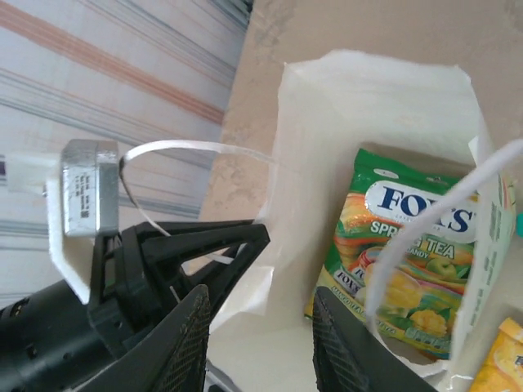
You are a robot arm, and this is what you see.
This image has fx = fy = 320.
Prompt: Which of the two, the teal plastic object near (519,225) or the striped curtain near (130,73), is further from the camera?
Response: the striped curtain

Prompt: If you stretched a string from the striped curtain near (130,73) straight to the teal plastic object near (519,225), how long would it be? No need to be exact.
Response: 24 inches

